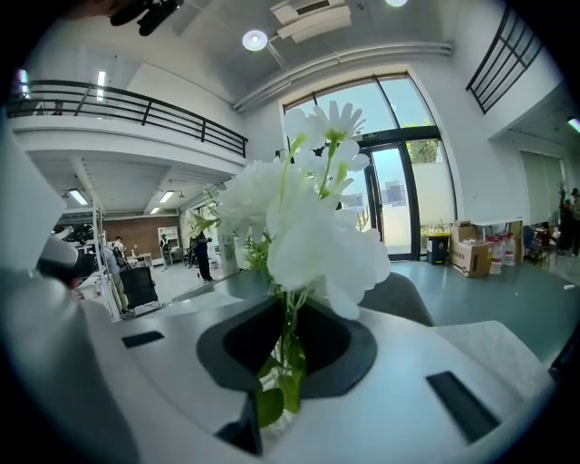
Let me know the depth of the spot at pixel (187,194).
173.9in
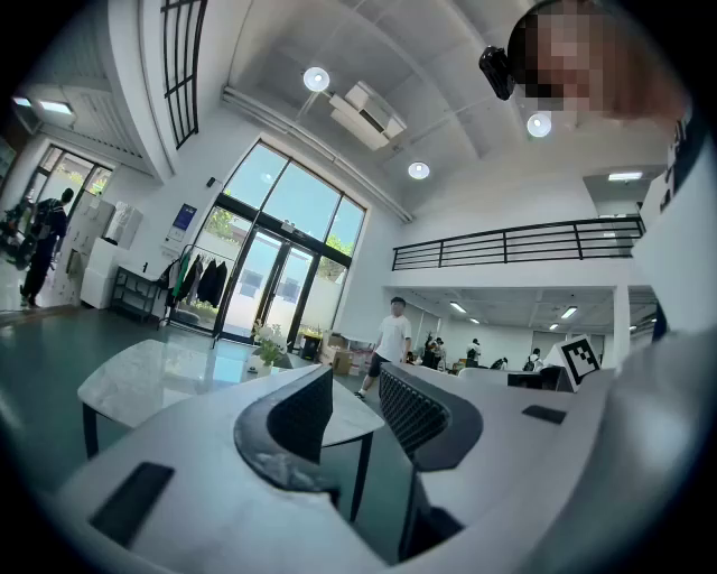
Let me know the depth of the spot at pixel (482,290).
148.7in
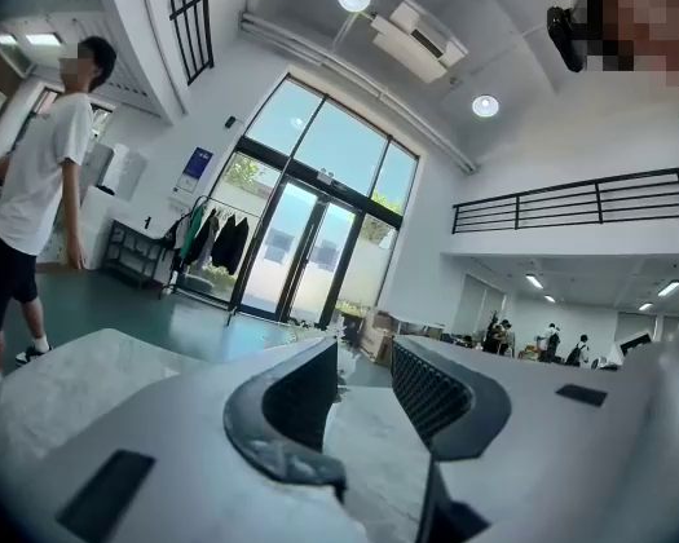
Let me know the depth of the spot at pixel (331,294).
147.0in
